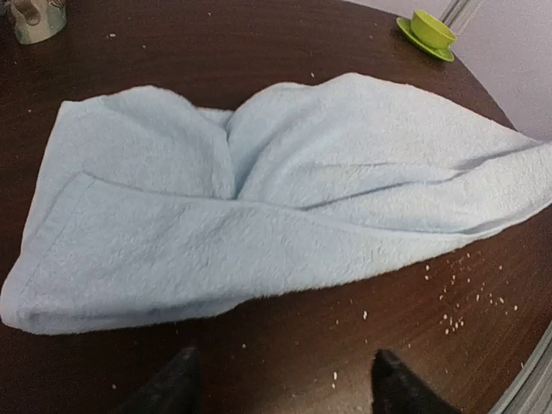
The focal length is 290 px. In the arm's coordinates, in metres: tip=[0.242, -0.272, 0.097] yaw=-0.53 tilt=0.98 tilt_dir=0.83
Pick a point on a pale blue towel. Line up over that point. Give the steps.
Pale blue towel: pixel (175, 210)
Going straight down, the gripper lands at: (246, 366)
Offset right in the image ≈ -0.056 m
Offset up in the image ≈ 0.096 m
Image right, in the arm's axes = (cos(yaw), sin(yaw)) = (cos(-0.53), sin(-0.53)) = (0.863, -0.506)
Image up, in the arm's axes = (-sin(yaw), cos(yaw)) = (0.506, 0.863)
Move = offset right × image right + offset up × image up = -0.056 × (0.863, -0.506) + 0.096 × (0.506, 0.863) = (0.000, 0.111) m
Target = tip + move = (0.242, -0.272) + (0.000, 0.111) = (0.242, -0.161) m
Distance to move = √(0.000² + 0.111²) = 0.111 m
Lined up before moving (within 0.02 m)? 0.111 ≥ 0.02, so no
